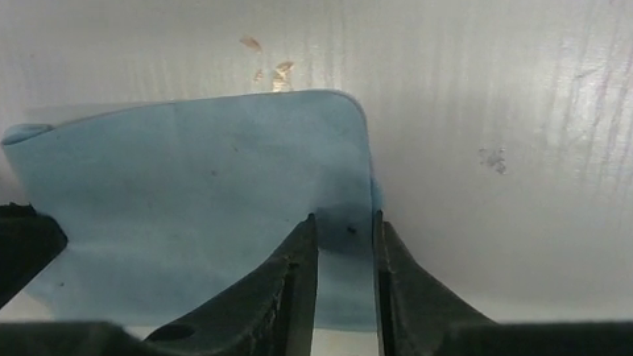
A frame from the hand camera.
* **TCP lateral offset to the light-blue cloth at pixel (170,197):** 2.1 inches to the left
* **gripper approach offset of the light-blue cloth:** 0.6 inches
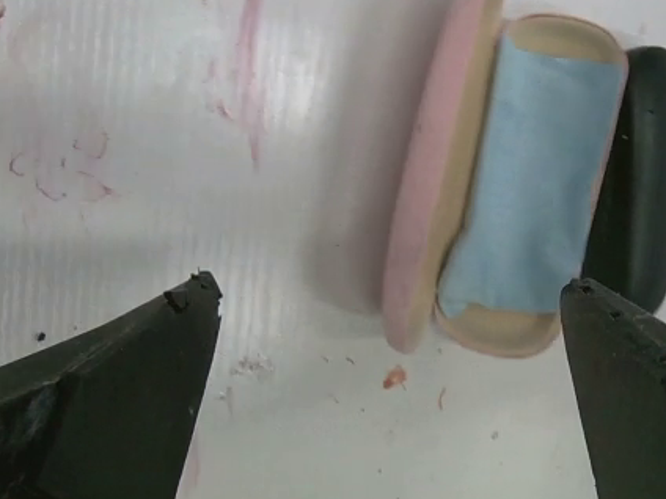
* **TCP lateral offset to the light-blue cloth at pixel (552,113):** 2.7 inches to the right
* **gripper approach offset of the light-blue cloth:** 5.6 inches
